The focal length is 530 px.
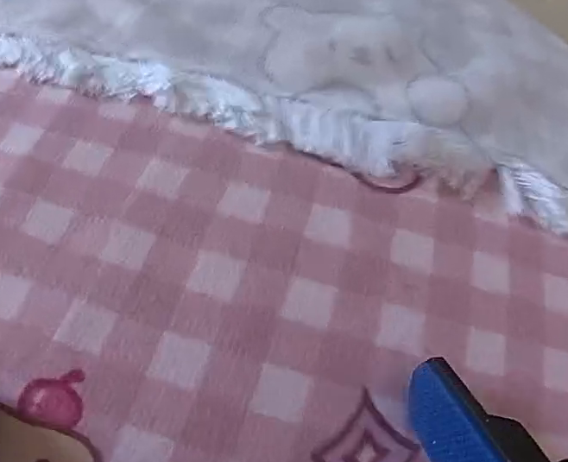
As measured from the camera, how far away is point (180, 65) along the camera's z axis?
6.70 inches

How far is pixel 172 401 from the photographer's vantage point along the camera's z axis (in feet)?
0.36

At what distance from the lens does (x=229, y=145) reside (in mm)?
154

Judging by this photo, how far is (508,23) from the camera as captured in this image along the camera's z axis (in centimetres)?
21.9

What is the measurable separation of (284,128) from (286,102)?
0.037 ft

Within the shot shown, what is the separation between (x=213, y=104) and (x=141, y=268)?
0.06 metres

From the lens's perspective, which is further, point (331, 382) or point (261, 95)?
point (261, 95)

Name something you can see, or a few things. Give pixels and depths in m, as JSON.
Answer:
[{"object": "pink checked tablecloth", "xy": [193, 272], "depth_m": 0.128}]

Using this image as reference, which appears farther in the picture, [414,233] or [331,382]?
[414,233]

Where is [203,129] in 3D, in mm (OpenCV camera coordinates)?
(-24, -30, 156)

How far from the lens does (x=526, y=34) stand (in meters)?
0.22

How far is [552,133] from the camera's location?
17.5 cm

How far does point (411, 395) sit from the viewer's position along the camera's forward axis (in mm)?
114

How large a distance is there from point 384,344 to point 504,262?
4.6cm

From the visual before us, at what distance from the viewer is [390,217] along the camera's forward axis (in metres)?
0.15

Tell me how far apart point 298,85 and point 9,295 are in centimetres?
10.9

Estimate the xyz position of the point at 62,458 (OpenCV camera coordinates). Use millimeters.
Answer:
(-44, 48, 97)

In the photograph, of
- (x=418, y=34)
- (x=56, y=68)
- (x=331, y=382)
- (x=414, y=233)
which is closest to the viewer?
(x=331, y=382)
